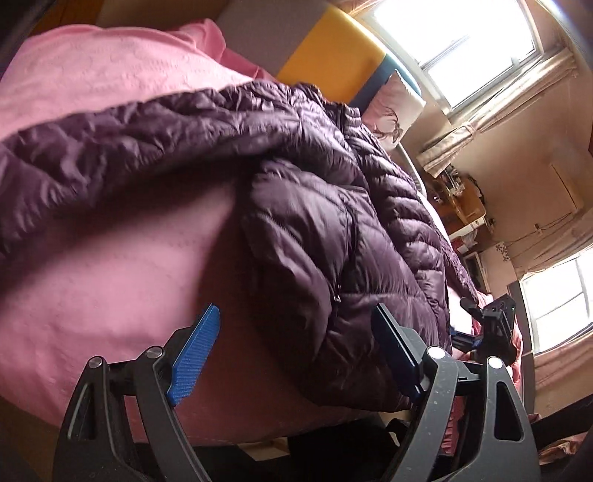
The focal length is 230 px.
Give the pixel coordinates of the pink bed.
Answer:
[92,259]

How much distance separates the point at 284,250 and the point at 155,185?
0.435 feet

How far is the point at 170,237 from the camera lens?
160mm

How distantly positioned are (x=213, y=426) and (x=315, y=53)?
1.170 m

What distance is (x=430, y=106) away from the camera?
4.220 ft

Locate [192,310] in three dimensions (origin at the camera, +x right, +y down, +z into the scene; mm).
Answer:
(-75, 46, 148)

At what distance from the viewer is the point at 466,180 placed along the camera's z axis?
1867 mm

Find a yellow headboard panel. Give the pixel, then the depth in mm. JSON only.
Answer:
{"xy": [329, 51], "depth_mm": 748}

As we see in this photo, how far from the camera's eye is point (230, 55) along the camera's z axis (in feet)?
2.181

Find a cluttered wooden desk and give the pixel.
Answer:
(463, 207)

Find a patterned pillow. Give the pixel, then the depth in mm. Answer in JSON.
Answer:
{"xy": [394, 108], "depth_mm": 922}

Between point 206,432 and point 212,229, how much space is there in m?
0.161

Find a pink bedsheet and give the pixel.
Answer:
(92, 237)

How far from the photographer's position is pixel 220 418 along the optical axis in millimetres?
120

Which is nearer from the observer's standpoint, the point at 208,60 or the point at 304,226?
the point at 304,226

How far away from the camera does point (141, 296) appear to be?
0.421 ft

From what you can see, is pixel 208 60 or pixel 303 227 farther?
pixel 208 60

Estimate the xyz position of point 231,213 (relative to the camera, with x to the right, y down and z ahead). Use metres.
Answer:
(-0.061, -0.031, 0.205)

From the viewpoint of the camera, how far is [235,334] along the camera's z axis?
0.159 meters

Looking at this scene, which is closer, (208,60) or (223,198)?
(223,198)

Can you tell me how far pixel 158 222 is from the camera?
0.159 metres

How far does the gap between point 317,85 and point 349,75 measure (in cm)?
17.0
